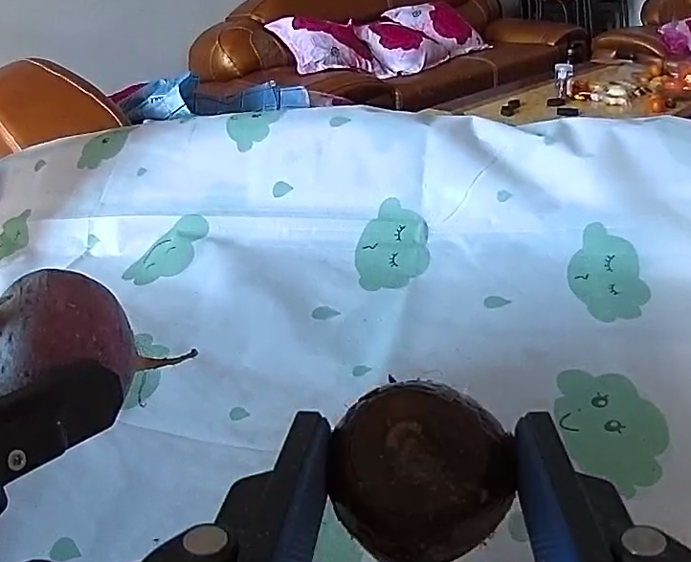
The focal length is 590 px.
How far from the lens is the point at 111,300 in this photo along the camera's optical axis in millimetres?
160

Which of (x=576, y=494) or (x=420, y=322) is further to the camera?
(x=420, y=322)

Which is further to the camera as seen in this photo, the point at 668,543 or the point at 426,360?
the point at 426,360

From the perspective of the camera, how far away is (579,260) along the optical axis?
0.304m

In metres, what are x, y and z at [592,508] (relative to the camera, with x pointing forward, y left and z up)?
(0.083, -0.039, -0.037)

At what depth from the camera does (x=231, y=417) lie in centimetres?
23.9

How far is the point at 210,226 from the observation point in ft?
1.245

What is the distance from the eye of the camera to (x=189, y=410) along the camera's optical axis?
245 mm

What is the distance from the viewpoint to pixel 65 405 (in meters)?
0.129

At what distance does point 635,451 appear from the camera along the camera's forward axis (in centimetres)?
19.0

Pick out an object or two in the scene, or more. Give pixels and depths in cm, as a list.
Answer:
- cloud-patterned tablecloth (506,228): 32.3 cm

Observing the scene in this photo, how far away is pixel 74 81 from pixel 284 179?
1.229 m

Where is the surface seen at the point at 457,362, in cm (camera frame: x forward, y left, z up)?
(25.1, -4.9, -3.6)

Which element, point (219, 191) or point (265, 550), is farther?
point (219, 191)

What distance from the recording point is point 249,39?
2438 millimetres

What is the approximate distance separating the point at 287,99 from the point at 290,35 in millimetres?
1012

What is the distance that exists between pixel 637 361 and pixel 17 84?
153.4 centimetres

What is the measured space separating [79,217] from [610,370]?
0.374m
